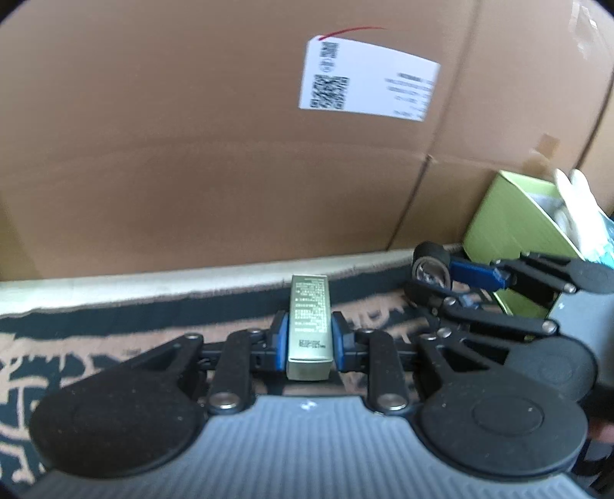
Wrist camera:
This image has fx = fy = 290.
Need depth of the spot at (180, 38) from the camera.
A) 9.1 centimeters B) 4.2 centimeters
A

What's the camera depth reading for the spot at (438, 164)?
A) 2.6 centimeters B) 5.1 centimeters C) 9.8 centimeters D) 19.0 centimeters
D

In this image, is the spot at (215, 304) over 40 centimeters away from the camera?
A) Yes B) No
B

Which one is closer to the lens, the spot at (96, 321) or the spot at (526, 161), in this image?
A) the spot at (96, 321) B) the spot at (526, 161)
A

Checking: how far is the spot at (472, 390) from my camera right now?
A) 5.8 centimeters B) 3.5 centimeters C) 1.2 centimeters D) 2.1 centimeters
A

